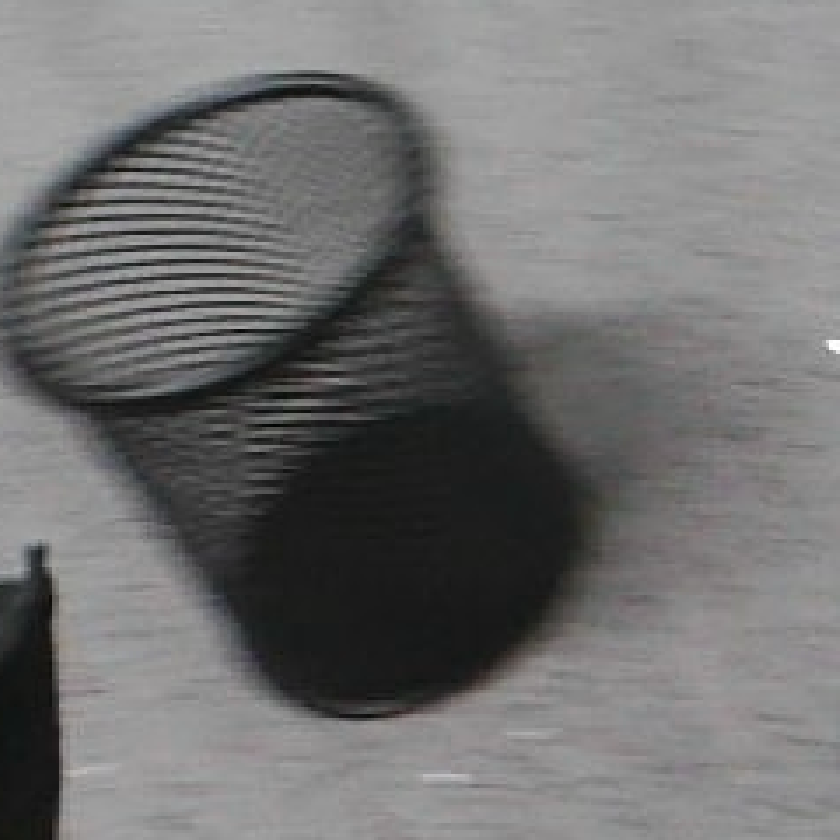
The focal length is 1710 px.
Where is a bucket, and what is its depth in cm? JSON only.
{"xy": [285, 383], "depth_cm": 28.2}
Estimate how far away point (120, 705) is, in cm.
36.0
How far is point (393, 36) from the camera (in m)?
0.53
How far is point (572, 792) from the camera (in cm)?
30.8
